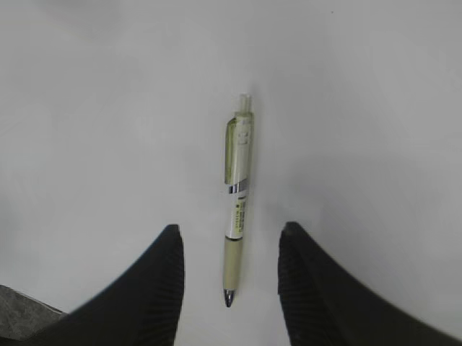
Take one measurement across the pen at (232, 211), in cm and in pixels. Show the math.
Actual size ≈ 14.4 cm
Edges: (225, 304), (242, 94)
Size in the image = √((242 − 225)² + (304 − 94)²) = 211 px
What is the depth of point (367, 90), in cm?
20.6
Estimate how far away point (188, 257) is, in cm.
25.6
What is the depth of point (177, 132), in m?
0.231
